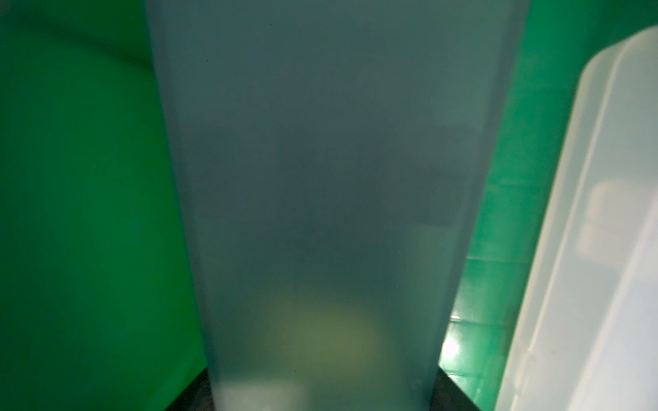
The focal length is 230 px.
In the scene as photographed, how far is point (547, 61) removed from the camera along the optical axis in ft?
0.21

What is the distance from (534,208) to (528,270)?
0.89 inches

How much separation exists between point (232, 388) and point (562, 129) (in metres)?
0.12

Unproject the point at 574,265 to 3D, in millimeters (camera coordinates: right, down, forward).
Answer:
(86, 16, 79)

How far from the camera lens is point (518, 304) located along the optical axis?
0.291 ft

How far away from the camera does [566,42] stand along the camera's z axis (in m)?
0.06

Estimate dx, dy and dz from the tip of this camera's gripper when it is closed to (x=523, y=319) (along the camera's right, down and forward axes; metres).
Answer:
(0.077, -0.012, -0.006)

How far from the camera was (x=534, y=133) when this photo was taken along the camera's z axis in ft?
0.23

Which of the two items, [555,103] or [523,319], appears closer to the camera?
[555,103]

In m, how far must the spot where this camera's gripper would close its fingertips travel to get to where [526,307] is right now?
0.08

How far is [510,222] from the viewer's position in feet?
0.27

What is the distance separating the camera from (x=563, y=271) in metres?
0.08

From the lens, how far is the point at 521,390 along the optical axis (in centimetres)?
9.9

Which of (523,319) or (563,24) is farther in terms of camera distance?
(523,319)

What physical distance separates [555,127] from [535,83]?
0.01m

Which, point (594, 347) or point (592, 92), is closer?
point (592, 92)

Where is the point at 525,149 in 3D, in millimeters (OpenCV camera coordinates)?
(64, -20, 73)

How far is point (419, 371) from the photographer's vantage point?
6.3 cm

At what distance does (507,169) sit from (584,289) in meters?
0.05

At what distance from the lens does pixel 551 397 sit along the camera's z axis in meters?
0.10

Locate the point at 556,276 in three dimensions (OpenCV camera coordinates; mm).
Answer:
(82, 20, 82)

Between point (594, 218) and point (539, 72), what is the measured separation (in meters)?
0.05
